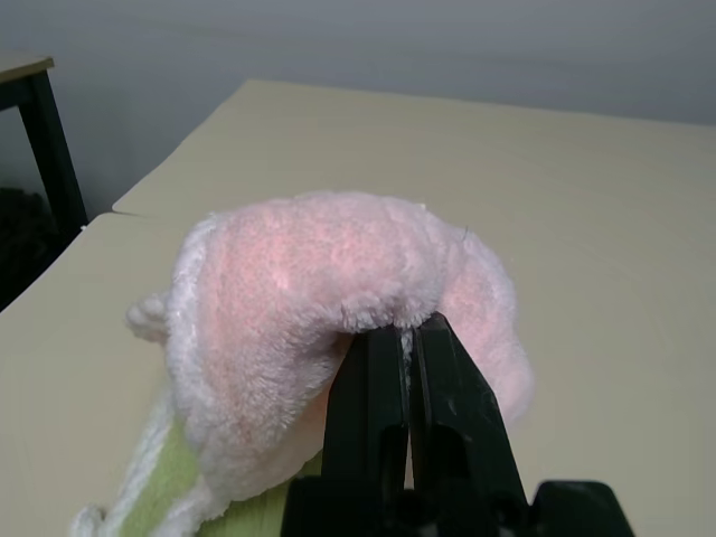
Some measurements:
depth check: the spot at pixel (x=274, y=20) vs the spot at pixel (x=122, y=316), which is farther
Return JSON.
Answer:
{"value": "spot at pixel (x=274, y=20)"}
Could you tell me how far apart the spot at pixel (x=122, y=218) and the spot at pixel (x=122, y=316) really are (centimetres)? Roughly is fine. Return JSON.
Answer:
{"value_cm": 14}
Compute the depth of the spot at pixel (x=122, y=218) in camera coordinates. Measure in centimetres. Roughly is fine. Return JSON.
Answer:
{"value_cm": 39}
